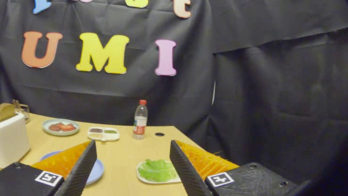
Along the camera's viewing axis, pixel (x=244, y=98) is 91.7 cm out.
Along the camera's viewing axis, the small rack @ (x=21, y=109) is 47.4 cm out.
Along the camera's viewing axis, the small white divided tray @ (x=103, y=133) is 69.0 cm out.
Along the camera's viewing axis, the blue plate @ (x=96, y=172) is 36.2 cm out.
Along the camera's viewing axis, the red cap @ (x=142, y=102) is 71.9 cm out.
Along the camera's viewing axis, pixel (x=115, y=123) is 99.5 cm out.
